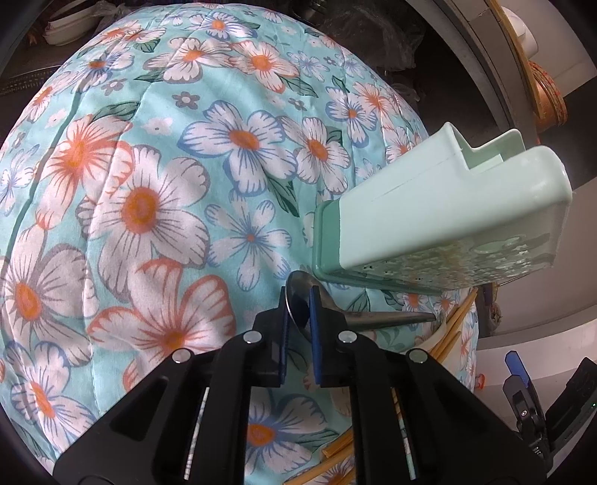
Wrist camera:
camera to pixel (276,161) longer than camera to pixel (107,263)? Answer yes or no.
Yes
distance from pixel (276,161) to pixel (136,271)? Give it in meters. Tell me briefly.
Approximately 0.102 m.
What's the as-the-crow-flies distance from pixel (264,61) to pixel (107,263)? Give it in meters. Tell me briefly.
Close to 0.196 m.
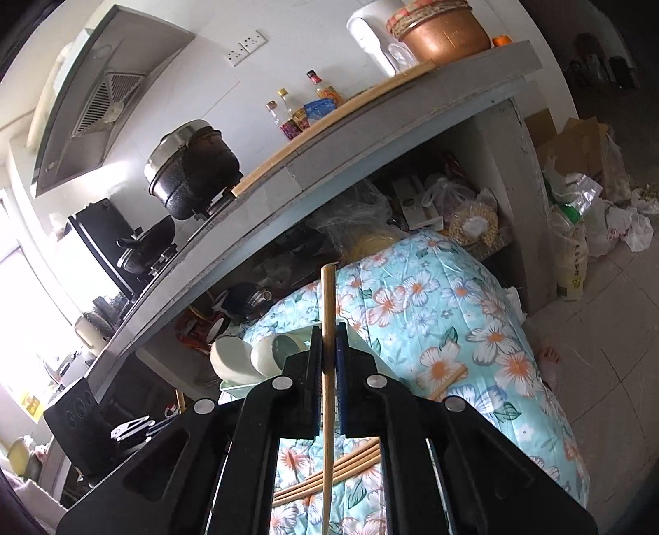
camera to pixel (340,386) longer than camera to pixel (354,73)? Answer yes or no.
No
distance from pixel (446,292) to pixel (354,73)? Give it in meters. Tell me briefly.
Approximately 0.868 m.
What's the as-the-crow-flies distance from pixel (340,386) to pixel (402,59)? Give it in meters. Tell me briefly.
Close to 0.690 m.
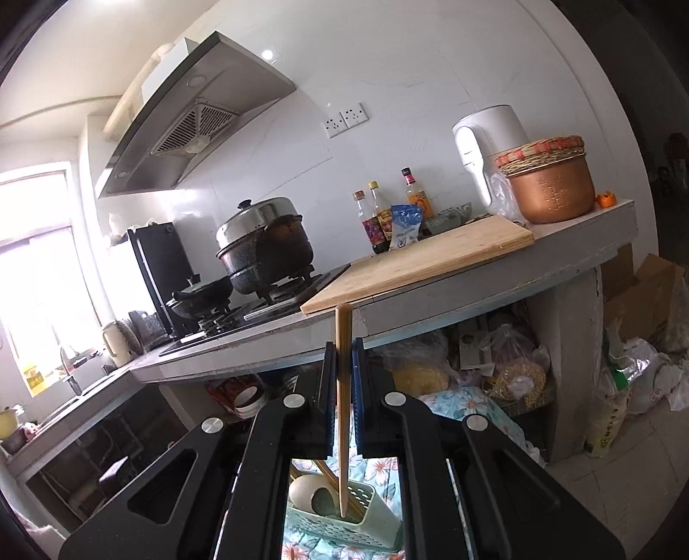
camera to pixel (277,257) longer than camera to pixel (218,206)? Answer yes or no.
No
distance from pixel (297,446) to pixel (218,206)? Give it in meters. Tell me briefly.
Approximately 1.328 m.
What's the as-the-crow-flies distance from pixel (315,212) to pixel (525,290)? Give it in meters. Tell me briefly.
Close to 0.834 m.
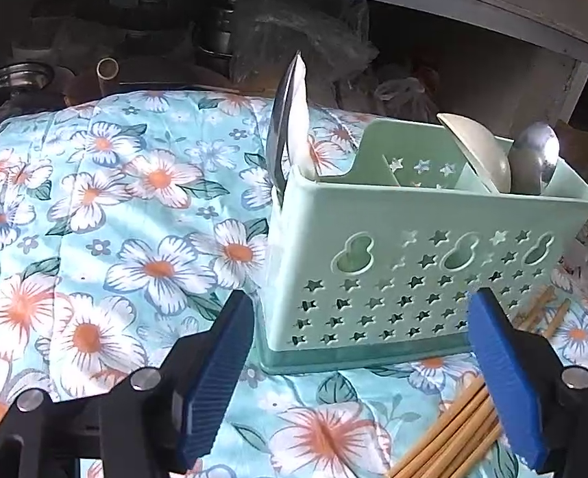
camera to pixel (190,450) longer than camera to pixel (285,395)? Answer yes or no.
No
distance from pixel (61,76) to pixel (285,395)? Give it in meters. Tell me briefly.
Approximately 0.652 m.
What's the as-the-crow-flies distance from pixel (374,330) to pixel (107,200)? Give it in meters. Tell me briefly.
Close to 0.217 m.
